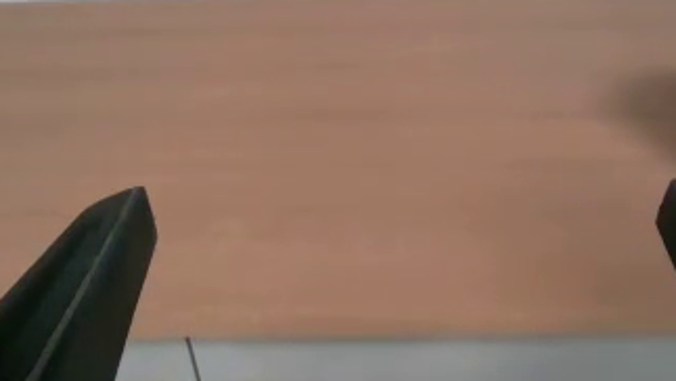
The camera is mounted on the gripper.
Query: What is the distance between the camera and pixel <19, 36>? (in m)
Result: Roughly 0.807m from the viewpoint.
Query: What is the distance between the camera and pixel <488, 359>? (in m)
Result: Roughly 0.422m from the viewpoint.
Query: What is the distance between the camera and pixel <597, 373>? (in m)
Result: Roughly 0.434m from the viewpoint.
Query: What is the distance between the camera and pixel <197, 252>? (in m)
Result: Roughly 0.464m from the viewpoint.
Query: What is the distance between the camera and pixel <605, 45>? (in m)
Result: Roughly 0.734m from the viewpoint.
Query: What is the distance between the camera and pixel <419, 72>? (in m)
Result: Roughly 0.688m from the viewpoint.
